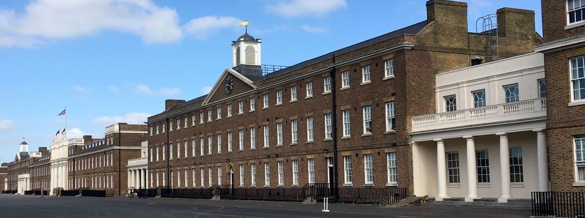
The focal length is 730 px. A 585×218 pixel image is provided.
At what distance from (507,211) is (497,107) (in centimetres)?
506

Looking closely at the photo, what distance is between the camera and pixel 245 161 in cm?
5604

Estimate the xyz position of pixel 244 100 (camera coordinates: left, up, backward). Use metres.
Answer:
(3.74, 0.69, -56.45)

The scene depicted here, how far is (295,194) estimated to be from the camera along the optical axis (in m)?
46.8

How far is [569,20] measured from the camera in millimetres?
25756

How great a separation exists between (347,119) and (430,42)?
7.36 m

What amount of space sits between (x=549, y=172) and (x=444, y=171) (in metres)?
8.71

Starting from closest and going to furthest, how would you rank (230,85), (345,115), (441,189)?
(441,189), (345,115), (230,85)

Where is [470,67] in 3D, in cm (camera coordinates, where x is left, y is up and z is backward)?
(-879, 207, -3591)

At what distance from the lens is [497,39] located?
3960 cm

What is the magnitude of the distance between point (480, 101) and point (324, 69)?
11.5m

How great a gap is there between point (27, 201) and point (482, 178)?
4860 cm

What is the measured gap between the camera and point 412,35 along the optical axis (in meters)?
37.5

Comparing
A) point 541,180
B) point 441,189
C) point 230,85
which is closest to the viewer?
point 541,180

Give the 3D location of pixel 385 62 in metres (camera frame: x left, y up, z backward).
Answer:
(-5.02, 2.53, -39.20)

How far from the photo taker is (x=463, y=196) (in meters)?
35.8

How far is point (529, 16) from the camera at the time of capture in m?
41.2

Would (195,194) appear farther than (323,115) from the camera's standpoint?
Yes

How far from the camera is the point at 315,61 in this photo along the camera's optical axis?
165 ft

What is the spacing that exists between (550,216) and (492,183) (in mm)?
8852

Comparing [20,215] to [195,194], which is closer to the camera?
[20,215]

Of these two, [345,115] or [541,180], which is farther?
[345,115]

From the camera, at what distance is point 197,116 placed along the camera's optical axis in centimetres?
6610
